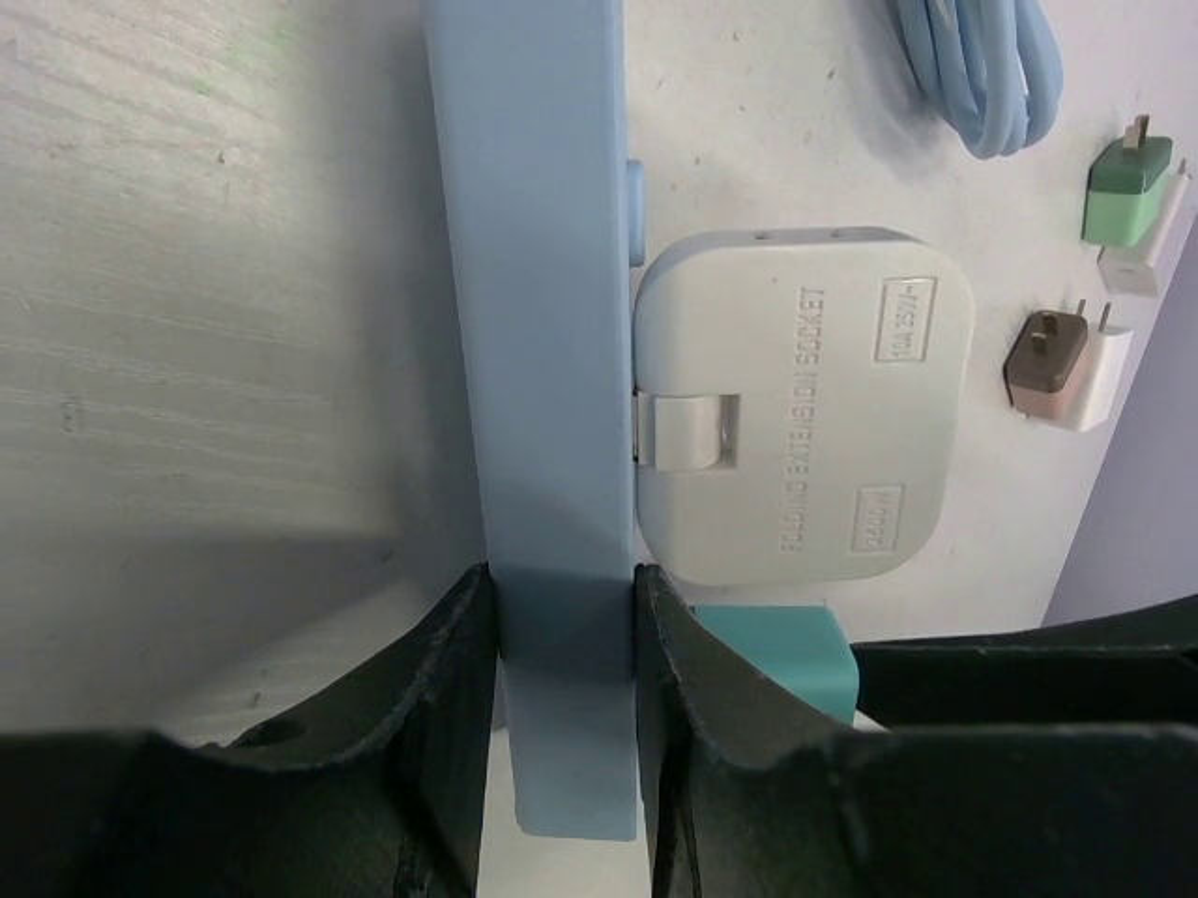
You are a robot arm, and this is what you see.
Would a gripper entering from the left border of the photo reach the white folding adapter sooner than one entering from the right border?
a. yes b. no
b
Making a two-panel strip of the light blue socket strip and the white folding adapter arranged as they are in the photo, which panel goes on the left, the light blue socket strip or the white folding adapter?
a. the white folding adapter b. the light blue socket strip
b
